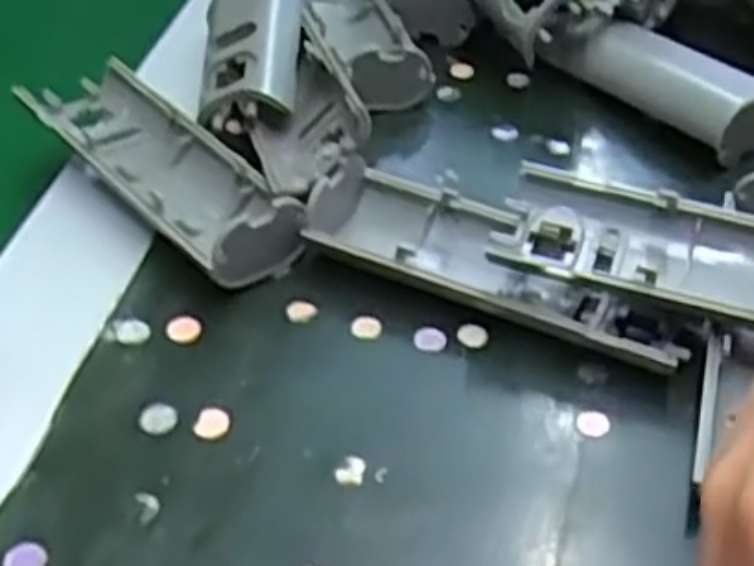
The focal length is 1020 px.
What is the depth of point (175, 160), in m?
0.286
